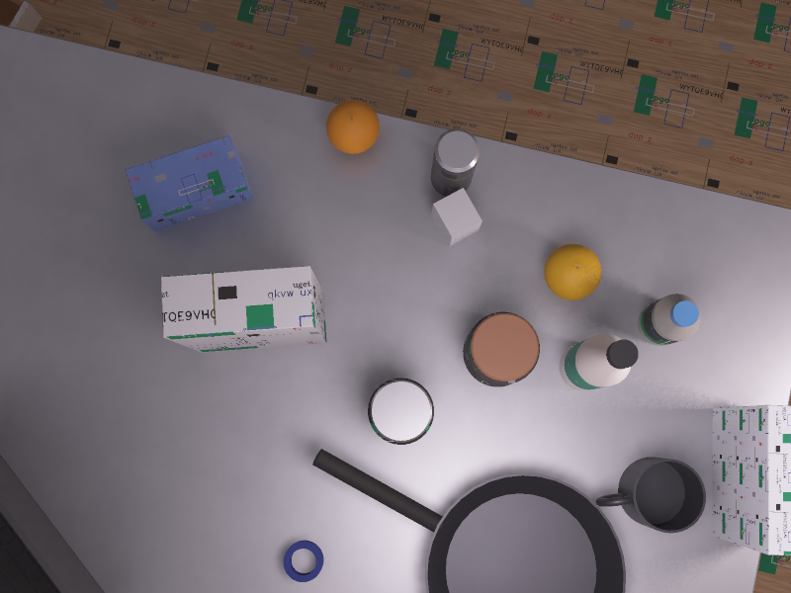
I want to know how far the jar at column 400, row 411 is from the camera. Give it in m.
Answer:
~1.14 meters
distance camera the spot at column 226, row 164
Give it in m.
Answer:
~1.23 meters
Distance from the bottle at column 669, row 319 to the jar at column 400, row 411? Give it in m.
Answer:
~0.34 meters
